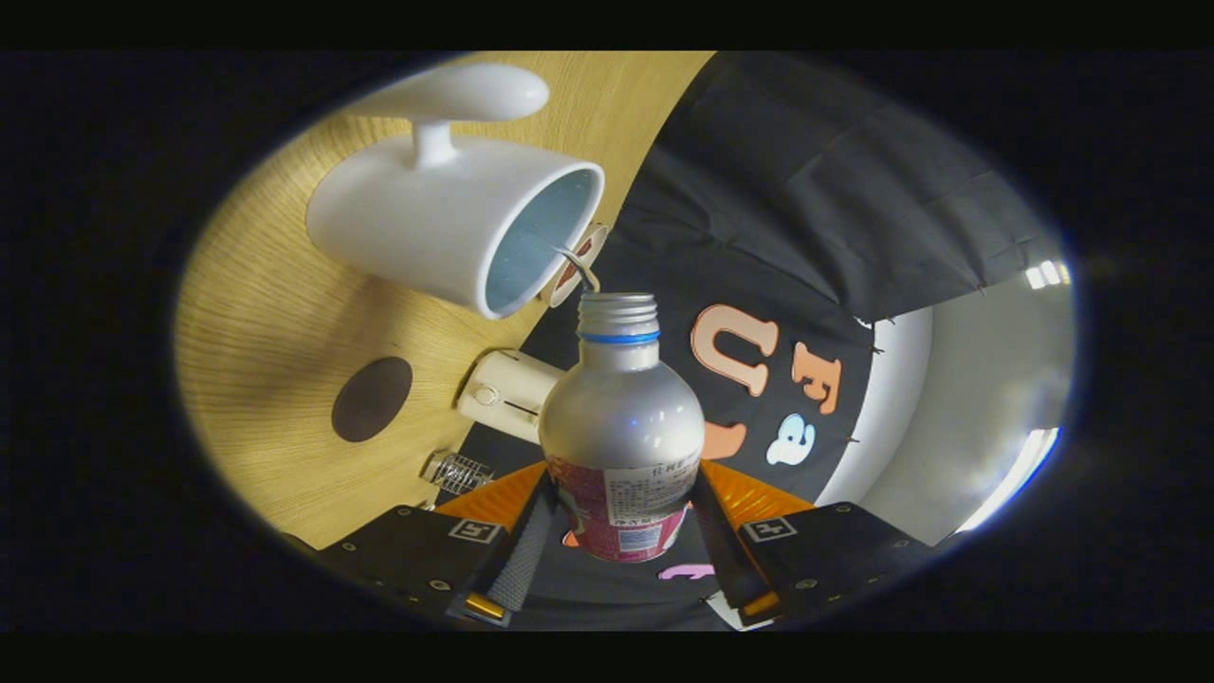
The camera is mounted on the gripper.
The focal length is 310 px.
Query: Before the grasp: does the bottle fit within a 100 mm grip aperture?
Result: yes
